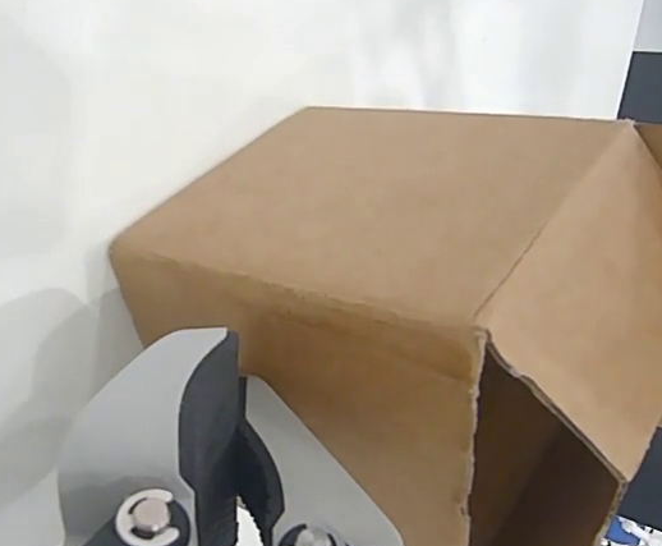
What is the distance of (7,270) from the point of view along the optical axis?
0.107 m

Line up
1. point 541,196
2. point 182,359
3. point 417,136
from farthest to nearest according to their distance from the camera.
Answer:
point 417,136
point 541,196
point 182,359

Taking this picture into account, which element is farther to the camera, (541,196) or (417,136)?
(417,136)

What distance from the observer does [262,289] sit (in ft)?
0.351

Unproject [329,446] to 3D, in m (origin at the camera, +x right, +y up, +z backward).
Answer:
(0.000, -0.033, -0.117)

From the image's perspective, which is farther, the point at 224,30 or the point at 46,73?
the point at 224,30

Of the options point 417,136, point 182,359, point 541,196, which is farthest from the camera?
point 417,136

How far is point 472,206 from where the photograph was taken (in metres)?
0.117

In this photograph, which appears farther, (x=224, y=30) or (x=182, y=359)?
(x=224, y=30)

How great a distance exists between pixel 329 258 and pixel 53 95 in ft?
0.193

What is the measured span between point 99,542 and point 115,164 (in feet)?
0.271

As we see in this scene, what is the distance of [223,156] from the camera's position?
156 mm

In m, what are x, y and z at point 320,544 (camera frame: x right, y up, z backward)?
(-0.001, -0.036, -0.077)

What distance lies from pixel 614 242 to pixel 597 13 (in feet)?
1.214

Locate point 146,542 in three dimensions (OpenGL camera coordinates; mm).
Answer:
(-22, -33, -68)

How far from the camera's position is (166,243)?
0.122 m

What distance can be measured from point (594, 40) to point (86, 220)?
0.410m

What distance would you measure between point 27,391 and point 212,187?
6.1 centimetres

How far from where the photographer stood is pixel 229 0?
5.90 inches

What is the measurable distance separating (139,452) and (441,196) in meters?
0.073

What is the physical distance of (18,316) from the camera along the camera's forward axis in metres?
0.111

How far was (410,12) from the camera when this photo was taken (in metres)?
0.228

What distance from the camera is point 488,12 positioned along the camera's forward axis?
0.285 meters
